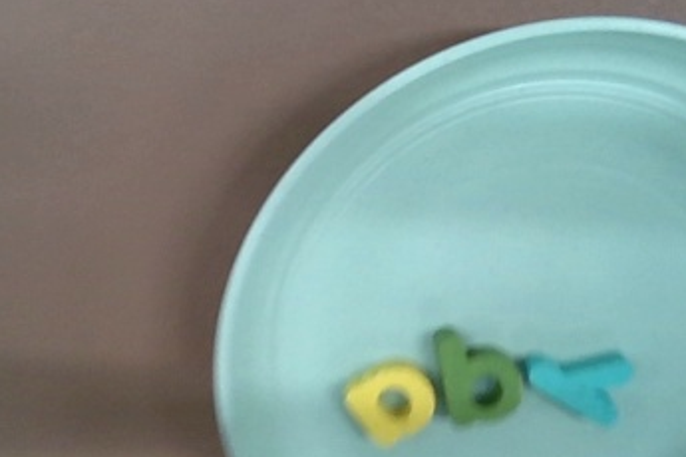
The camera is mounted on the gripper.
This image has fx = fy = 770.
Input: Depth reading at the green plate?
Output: Maybe 223 millimeters.
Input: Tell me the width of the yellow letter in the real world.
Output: 26 millimeters or so.
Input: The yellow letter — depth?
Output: The camera is 246 millimeters from the yellow letter.
